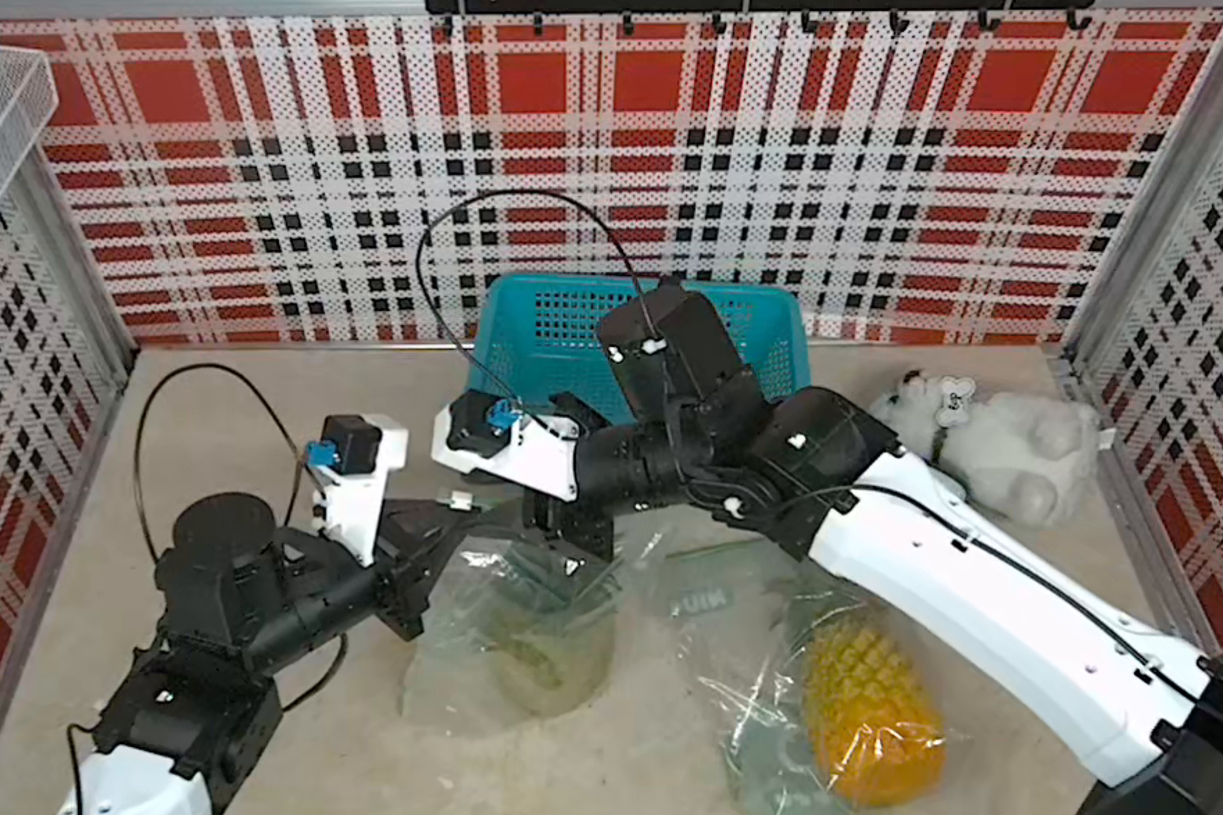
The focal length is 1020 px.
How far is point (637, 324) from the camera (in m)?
0.555
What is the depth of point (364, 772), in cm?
91.2
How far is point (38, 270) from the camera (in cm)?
111.3
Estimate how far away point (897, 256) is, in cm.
119.9
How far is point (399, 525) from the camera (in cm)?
66.7
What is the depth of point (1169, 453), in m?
1.121
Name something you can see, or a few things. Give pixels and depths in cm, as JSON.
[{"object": "orange-yellow pineapple", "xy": [878, 712], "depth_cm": 82.6}]
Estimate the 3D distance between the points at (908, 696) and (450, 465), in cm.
46.3
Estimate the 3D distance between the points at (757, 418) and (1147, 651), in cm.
21.5
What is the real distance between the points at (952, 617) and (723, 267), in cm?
78.3
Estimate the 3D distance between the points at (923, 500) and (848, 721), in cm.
38.0
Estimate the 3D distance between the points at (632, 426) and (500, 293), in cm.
56.6
